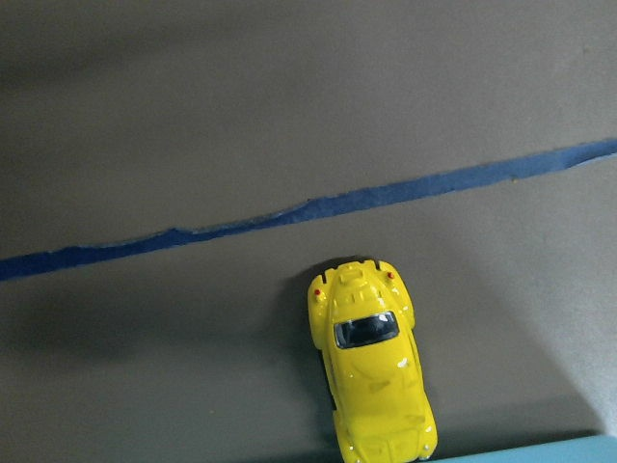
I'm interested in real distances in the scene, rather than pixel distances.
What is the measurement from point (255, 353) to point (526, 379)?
0.14 meters

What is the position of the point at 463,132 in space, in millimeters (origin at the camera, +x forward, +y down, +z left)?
(196, -43, -67)

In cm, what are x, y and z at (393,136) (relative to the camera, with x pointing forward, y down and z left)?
(19.5, -4.1, -3.7)

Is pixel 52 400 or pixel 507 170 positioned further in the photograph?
pixel 52 400

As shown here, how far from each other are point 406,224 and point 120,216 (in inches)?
5.08

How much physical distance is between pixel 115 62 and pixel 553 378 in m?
0.26

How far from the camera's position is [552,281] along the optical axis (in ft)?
0.71

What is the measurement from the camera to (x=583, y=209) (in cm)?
20.7

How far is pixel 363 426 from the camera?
0.19m

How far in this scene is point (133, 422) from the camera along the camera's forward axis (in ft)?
0.74

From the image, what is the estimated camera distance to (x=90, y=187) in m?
0.20

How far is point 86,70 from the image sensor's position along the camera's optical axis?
182 millimetres

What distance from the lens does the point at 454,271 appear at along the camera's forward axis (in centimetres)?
21.3

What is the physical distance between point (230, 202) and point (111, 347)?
9.4 cm

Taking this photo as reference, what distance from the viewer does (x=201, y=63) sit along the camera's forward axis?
0.602 feet

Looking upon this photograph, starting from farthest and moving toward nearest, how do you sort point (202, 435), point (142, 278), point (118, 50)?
point (202, 435)
point (142, 278)
point (118, 50)

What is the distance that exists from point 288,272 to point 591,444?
0.602 ft

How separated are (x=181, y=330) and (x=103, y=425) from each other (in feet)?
0.23

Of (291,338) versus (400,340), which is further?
(291,338)

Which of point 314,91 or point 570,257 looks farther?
point 570,257

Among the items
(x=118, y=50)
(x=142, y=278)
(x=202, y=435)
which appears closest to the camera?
(x=118, y=50)

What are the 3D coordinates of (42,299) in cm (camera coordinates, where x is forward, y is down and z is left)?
(20.7, 3.2, 12.4)

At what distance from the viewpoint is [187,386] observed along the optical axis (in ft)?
0.73
